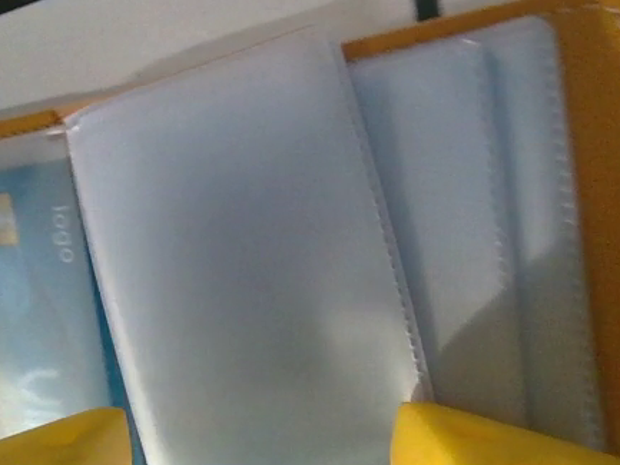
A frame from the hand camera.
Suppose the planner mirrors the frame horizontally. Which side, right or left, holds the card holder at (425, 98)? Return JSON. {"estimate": "left"}
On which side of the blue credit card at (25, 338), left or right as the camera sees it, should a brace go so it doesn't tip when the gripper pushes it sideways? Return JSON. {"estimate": "left"}
